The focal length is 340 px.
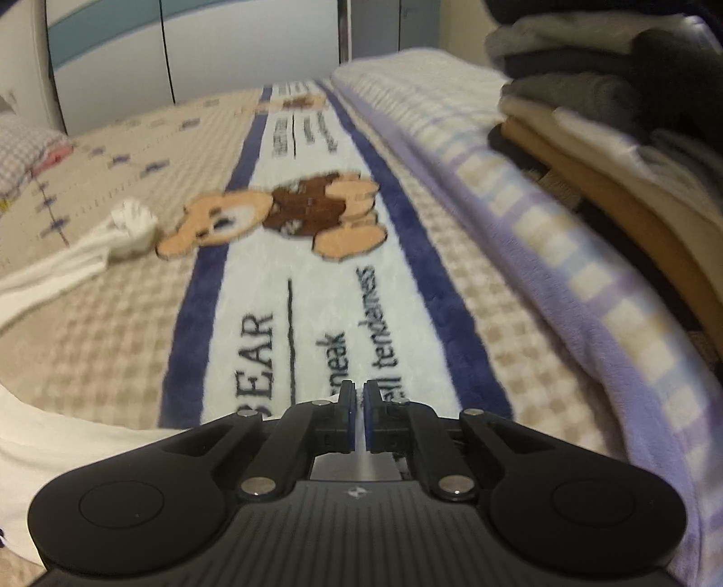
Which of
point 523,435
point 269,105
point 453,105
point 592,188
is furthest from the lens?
point 269,105

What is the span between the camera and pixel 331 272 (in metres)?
0.261

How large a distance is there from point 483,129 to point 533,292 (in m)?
0.220

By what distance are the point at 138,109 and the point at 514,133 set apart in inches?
73.65

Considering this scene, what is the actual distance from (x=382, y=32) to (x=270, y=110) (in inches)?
115.13

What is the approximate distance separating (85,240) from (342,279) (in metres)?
0.330

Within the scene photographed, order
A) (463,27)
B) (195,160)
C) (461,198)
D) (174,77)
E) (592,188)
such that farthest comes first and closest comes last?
(463,27), (174,77), (195,160), (461,198), (592,188)

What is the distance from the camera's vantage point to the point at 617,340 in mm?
151

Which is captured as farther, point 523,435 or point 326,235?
point 326,235

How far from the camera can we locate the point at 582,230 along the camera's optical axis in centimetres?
19.9

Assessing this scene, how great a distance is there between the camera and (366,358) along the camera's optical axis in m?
0.204

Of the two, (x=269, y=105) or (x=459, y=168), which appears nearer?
(x=459, y=168)

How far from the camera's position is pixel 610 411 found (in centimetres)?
16.4

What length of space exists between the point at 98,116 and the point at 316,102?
1.490 m

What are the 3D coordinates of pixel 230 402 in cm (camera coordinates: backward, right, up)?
(-18.6, -7.5, -5.7)

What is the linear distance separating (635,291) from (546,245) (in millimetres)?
73

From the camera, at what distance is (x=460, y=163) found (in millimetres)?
300

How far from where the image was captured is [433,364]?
198 mm

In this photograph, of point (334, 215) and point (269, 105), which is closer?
point (334, 215)

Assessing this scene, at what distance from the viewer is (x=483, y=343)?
0.207 meters

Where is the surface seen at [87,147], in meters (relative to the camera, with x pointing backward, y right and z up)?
(-0.759, -0.898, 0.532)

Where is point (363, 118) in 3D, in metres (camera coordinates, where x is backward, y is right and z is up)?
(-0.609, 0.014, 0.382)

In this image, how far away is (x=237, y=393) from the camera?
7.48 inches
